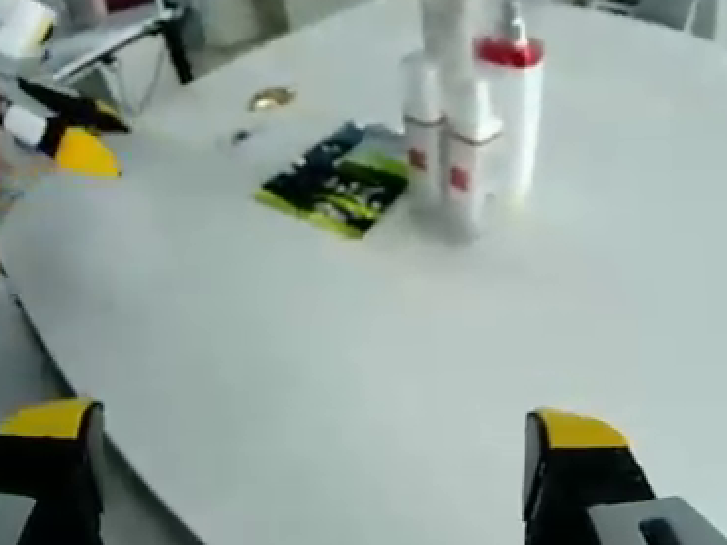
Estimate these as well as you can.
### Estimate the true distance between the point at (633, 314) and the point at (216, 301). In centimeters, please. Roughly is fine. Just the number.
28

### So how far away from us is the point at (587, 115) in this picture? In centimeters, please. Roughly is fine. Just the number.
40

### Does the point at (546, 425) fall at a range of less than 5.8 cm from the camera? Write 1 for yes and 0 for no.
0

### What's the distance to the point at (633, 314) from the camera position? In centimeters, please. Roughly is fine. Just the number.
23

